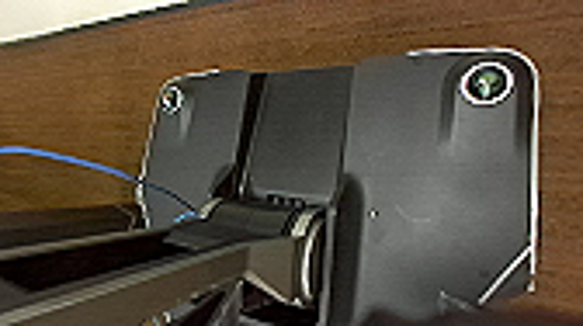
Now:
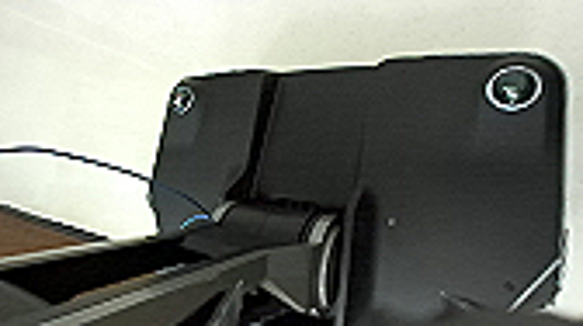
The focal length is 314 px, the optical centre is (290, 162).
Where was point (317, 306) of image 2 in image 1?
[300, 296]
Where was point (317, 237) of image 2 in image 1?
[299, 230]
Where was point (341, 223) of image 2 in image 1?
[324, 217]
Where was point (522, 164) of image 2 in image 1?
[495, 157]
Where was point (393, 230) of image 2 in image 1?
[375, 223]
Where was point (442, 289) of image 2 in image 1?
[422, 278]
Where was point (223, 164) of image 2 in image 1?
[212, 163]
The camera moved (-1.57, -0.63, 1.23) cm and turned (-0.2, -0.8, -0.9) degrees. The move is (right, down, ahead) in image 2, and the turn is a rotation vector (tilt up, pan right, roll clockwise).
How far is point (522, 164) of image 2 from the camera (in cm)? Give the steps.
Same point in image 1: (495, 157)
Lens distortion: small
Corrected for the turn = (495, 157) rotated by (0.2, 0.8, 0.9) degrees = (501, 159)
Shift in x = 501 − 522 = -21 px
Pixels from centre = 501 − 290 = 211 px
Depth = (focal length × move right − pixels from centre × move ahead) ÷ shift = (314 × (-1.57) − 211 × 1.23) ÷ (-21) = (-492.98 − 259.53) ÷ (-21) = -752.51 ÷ (-21) = 35.8 cm
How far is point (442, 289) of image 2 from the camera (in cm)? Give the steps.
Same point in image 1: (422, 278)
Lens distortion: small
Corrected for the turn = (422, 278) rotated by (0.2, 0.8, 0.9) degrees = (425, 280)
Shift in x = 425 − 442 = -17 px
Pixels from centre = 425 − 290 = 135 px
Depth = (focal length × move right − pixels from centre × move ahead) ÷ shift = (314 × (-1.57) − 135 × 1.23) ÷ (-17) = (-492.98 − 166.05) ÷ (-17) = -659.03 ÷ (-17) = 38.8 cm
